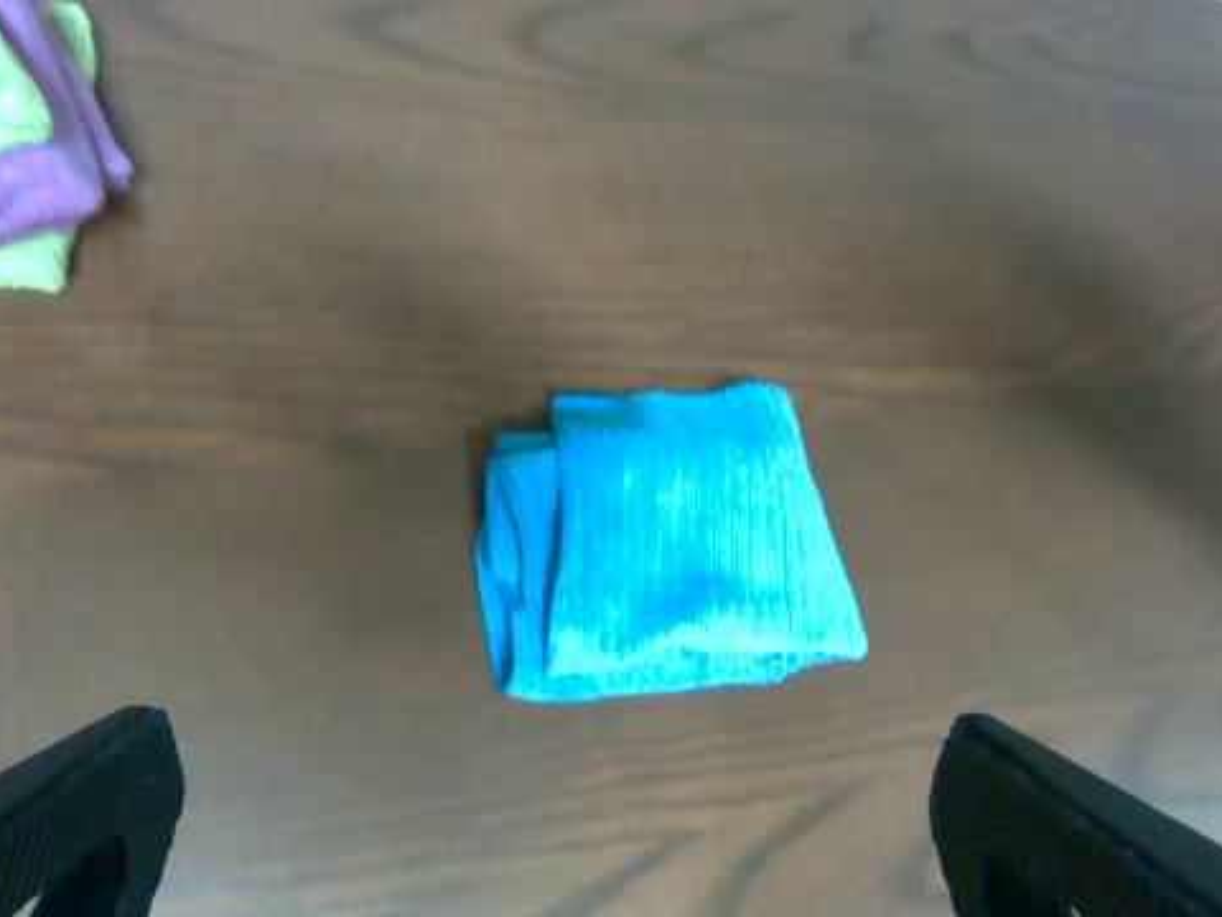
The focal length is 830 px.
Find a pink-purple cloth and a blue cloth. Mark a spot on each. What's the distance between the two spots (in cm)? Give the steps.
Pink-purple cloth: pixel (29, 192), depth ≈ 30.0 cm
Blue cloth: pixel (658, 564), depth ≈ 34.0 cm
Difference across the image ≈ 27.4 cm
Depth difference = 34.0 − 30.0 = 4.0 cm
Total distance = √(difference across the image² + depth difference²) = √(27.4² + 4.0²) = 27.7 cm
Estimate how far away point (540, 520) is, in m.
0.33
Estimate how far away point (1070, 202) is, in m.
0.56
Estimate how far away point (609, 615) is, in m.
0.33
